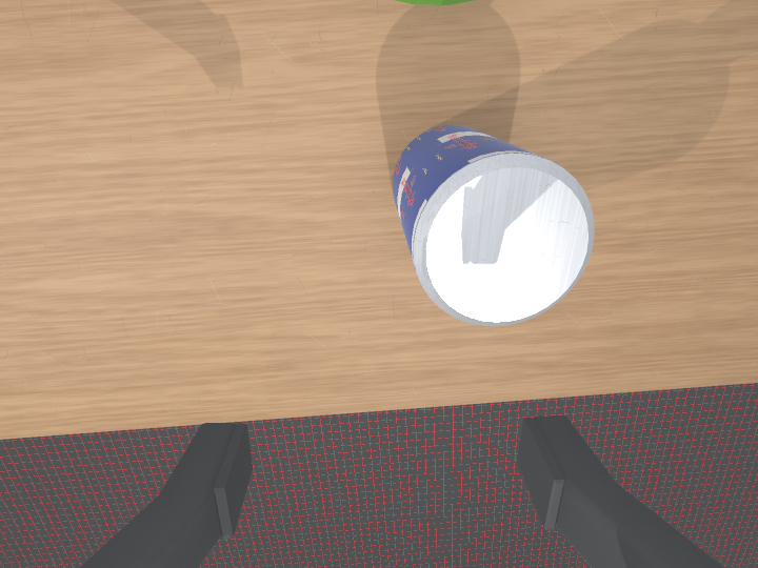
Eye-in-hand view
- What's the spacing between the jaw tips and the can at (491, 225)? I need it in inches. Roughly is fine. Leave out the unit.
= 3
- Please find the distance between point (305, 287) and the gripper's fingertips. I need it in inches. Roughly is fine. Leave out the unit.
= 8
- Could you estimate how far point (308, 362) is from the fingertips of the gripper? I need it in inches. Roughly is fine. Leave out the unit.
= 8
